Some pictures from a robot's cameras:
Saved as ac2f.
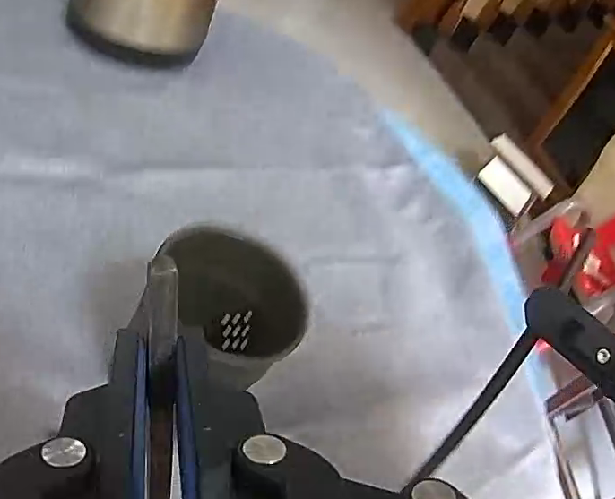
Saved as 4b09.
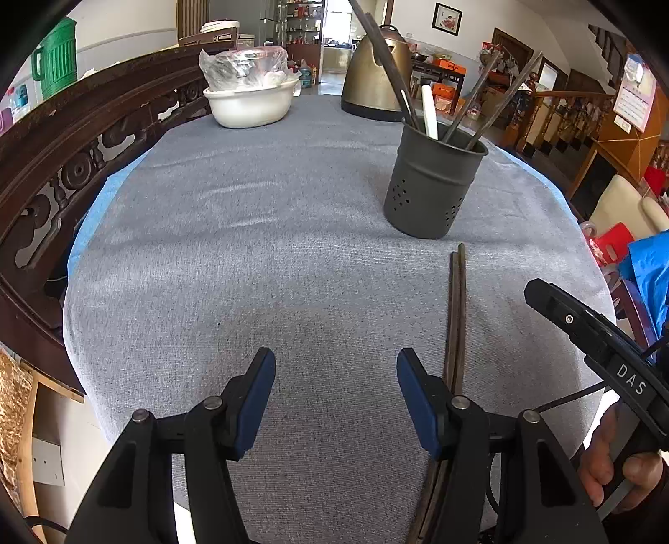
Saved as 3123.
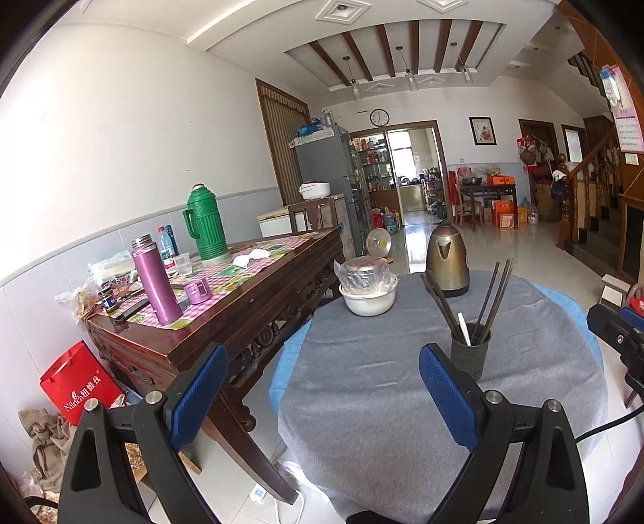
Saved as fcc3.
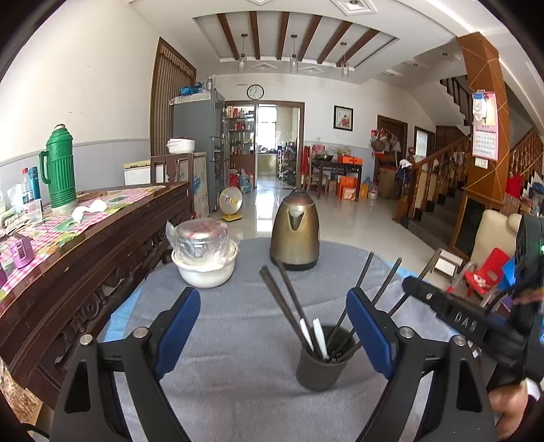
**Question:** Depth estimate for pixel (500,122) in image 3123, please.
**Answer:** 2978 mm

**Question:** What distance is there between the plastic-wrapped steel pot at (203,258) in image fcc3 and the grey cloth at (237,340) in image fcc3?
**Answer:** 200 mm

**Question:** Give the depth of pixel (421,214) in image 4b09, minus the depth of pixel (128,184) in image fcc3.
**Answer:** -1223 mm

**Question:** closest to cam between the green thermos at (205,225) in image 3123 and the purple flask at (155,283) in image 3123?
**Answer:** The purple flask

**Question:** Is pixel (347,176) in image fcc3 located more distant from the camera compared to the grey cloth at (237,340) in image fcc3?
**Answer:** Yep

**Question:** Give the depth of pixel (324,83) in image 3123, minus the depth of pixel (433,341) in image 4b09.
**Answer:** 2818 mm

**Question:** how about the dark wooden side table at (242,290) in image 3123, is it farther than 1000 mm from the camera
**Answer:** Nope

